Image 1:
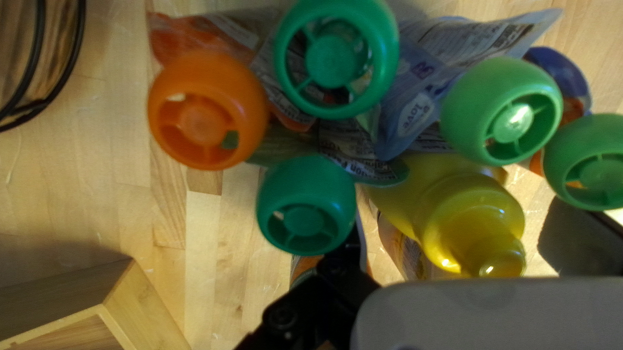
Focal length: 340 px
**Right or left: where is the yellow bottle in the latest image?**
right

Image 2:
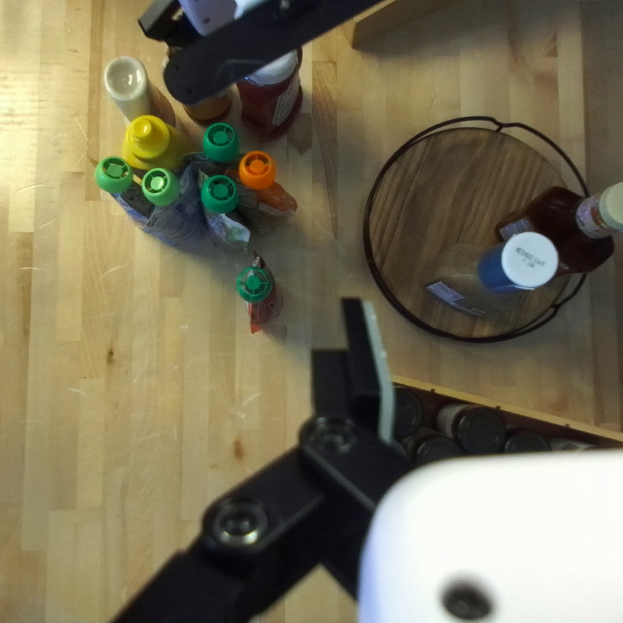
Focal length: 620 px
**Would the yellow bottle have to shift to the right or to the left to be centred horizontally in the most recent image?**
right

